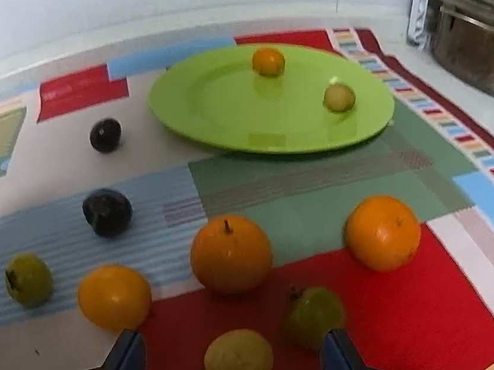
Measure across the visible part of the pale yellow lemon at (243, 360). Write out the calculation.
Real size ~ 2.9 cm
Opposite edges: (203, 360), (274, 360)
Size in pixels = 274 - 203 = 71 px
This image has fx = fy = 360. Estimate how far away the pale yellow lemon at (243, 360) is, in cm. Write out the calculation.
Distance = focal length * real size / size in pixels = 360 * 2.9 / 71 = 14.7 cm
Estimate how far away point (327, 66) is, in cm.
34.6
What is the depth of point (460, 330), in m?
0.16
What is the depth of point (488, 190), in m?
0.23
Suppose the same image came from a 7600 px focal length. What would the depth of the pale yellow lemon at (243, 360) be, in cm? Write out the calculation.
Distance = focal length * real size / size in pixels = 7600 * 2.9 / 71 = 310.4 cm
